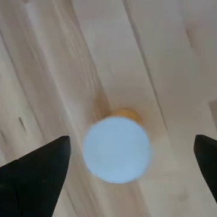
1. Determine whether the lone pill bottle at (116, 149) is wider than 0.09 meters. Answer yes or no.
no
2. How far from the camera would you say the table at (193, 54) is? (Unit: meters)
0.175 meters
